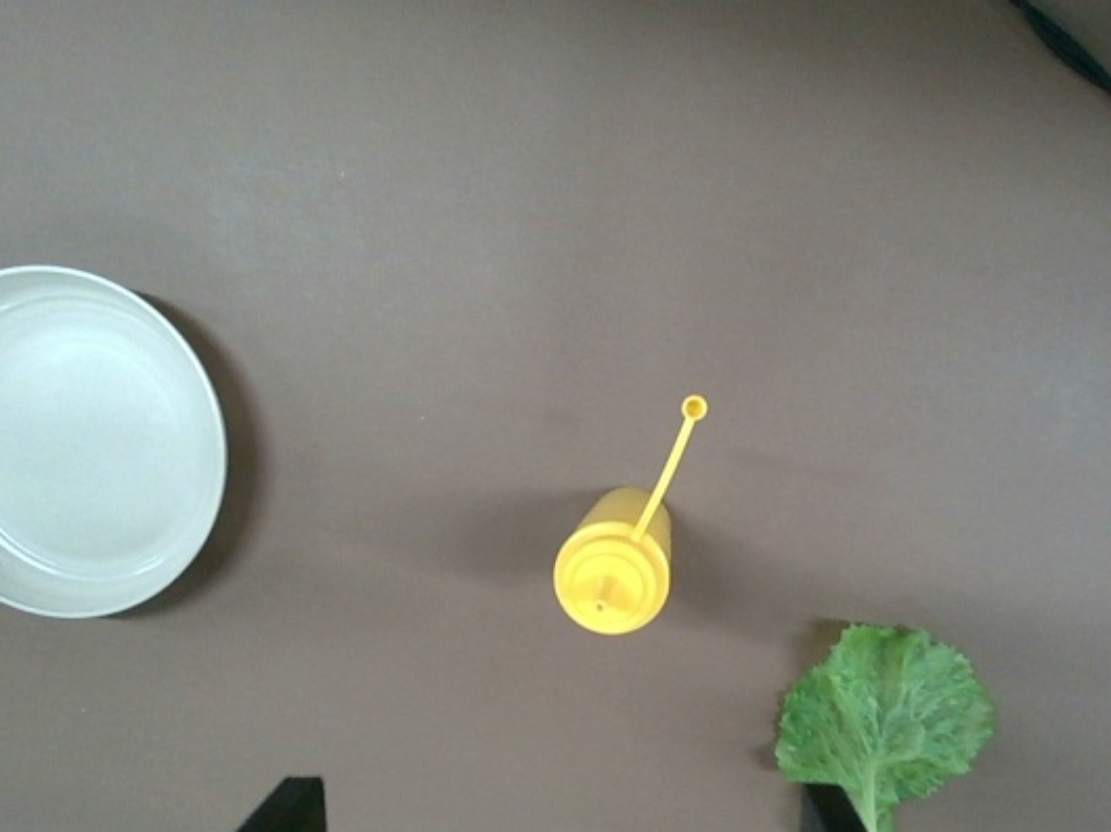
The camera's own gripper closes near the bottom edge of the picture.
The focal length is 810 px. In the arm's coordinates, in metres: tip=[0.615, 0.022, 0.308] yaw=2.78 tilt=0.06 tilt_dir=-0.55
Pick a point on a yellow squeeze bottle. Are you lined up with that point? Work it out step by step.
Yellow squeeze bottle: pixel (611, 571)
Where the gripper would land: (613, 617)
Gap right in the image ≈ -0.001 m
Gap up in the image ≈ 0.019 m
Image right, in the arm's axes = (cos(yaw), sin(yaw)) = (cos(2.78), sin(2.78)) = (-0.935, 0.354)
Image up, in the arm's axes = (-sin(yaw), cos(yaw)) = (-0.354, -0.935)
Move = gap right · image right + gap up · image up = -0.001 · (-0.935, 0.354) + 0.019 · (-0.354, -0.935) = (-0.006, -0.018) m
New position = tip + move = (0.615, 0.022) + (-0.006, -0.018) = (0.609, 0.004) m
Length of the move = √((-0.006)² + (-0.018)²) = 0.019 m
Lined up (within 0.02 m)? 0.019 < 0.02, so yes
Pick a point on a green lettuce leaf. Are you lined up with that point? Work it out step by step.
Green lettuce leaf: pixel (891, 717)
Where the gripper would land: (613, 617)
Gap right in the image ≈ 0.149 m
Gap up in the image ≈ -0.092 m
Image right, in the arm's axes = (cos(yaw), sin(yaw)) = (cos(2.78), sin(2.78)) = (-0.935, 0.354)
Image up, in the arm's axes = (-sin(yaw), cos(yaw)) = (-0.354, -0.935)
Move = gap right · image right + gap up · image up = 0.149 · (-0.935, 0.354) + (-0.092) · (-0.354, -0.935) = (-0.107, 0.139) m
New position = tip + move = (0.615, 0.022) + (-0.107, 0.139) = (0.508, 0.161) m
Length of the move = √((-0.107)² + 0.139²) = 0.175 m
Lined up (within 0.02 m)? 0.175 ≥ 0.02, so no
